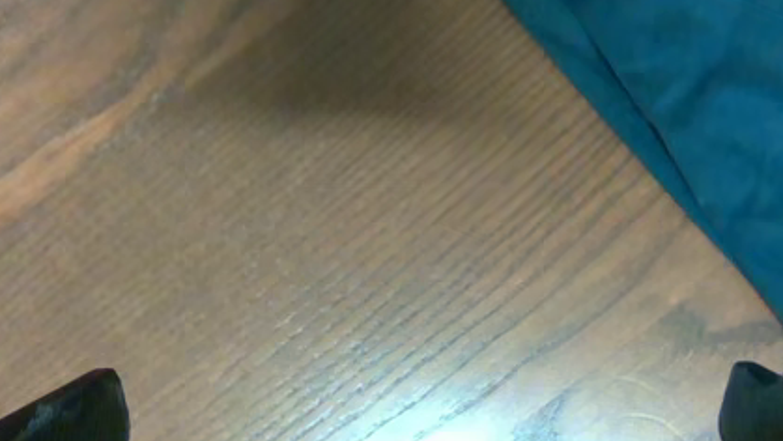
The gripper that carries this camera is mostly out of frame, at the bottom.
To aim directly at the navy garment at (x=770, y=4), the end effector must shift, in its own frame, up.
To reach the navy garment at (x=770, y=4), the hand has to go right.
